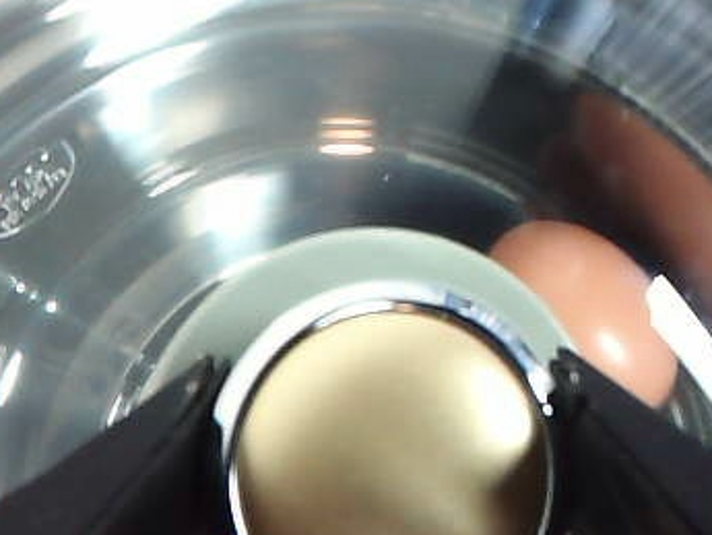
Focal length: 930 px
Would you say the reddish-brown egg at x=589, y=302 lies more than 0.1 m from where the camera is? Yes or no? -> yes
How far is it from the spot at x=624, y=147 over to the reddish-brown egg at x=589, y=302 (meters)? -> 0.041
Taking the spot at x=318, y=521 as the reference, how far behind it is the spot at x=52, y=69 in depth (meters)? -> 0.084
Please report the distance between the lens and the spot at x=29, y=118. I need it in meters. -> 0.195
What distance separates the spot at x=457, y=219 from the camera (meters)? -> 0.242
